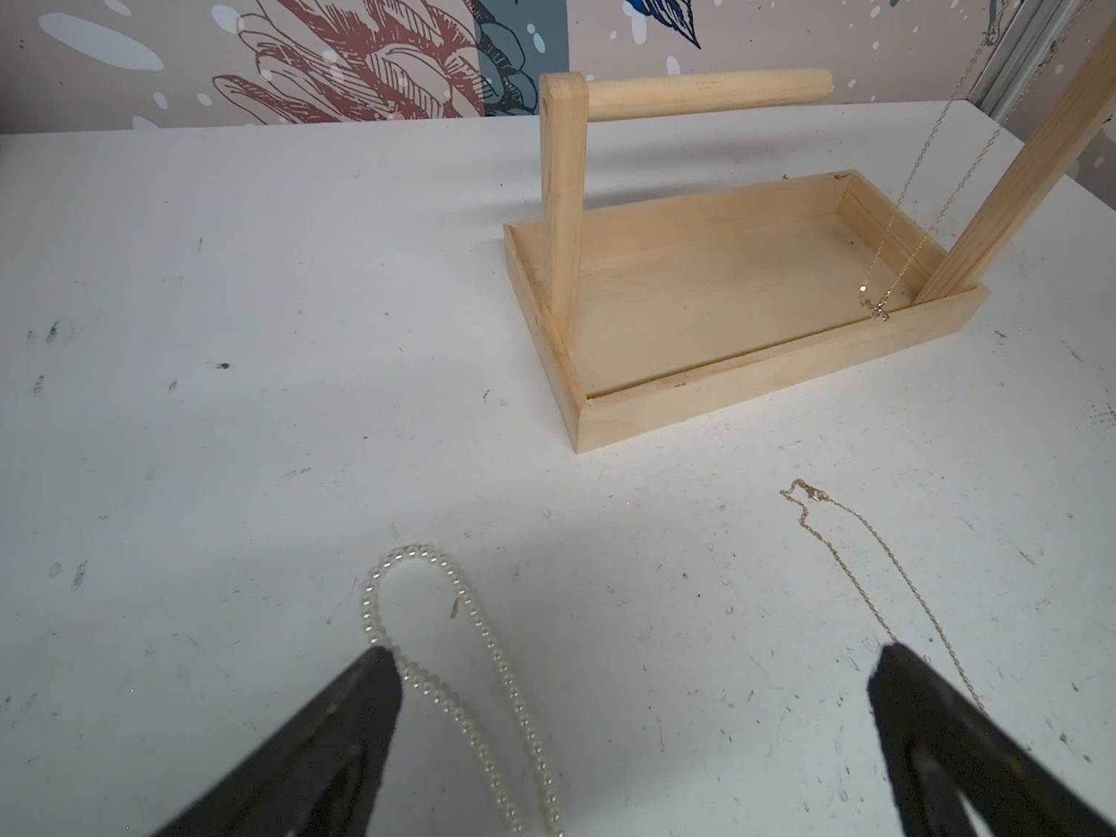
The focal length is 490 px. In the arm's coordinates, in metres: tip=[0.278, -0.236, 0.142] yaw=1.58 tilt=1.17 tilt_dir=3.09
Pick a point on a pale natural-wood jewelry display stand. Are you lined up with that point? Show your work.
Pale natural-wood jewelry display stand: pixel (691, 301)
Going straight down, the gripper lands at: (587, 749)
Gap right in the picture ≈ 0.060 m
Gap up in the picture ≈ 0.246 m
Picture right, in the arm's axes = (cos(yaw), sin(yaw)) = (cos(1.58), sin(1.58)) = (-0.009, 1.000)
Picture up, in the arm's axes = (-sin(yaw), cos(yaw)) = (-1.000, -0.009)
Move = gap right * picture right + gap up * picture up = 0.060 * (-0.009, 1.000) + 0.246 * (-1.000, -0.009) = (-0.247, 0.058) m
New position = tip + move = (0.278, -0.236) + (-0.247, 0.058) = (0.031, -0.178) m
Distance to move = sqrt((-0.247)^2 + 0.058^2) = 0.254 m
Lined up (within 0.02 m)? 0.254 >= 0.02, so no
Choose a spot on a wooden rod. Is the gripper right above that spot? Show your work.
Wooden rod: pixel (682, 94)
Going straight down, the gripper lands at: (587, 749)
Gap right in the picture ≈ 0.020 m
Gap up in the picture ≈ 0.205 m
Picture right, in the arm's axes = (cos(yaw), sin(yaw)) = (cos(1.58), sin(1.58)) = (-0.009, 1.000)
Picture up, in the arm's axes = (-sin(yaw), cos(yaw)) = (-1.000, -0.009)
Move = gap right * picture right + gap up * picture up = 0.020 * (-0.009, 1.000) + 0.205 * (-1.000, -0.009) = (-0.205, 0.018) m
New position = tip + move = (0.278, -0.236) + (-0.205, 0.018) = (0.073, -0.218) m
Distance to move = sqrt((-0.205)^2 + 0.018^2) = 0.206 m
Lined up (within 0.02 m)? 0.206 >= 0.02, so no
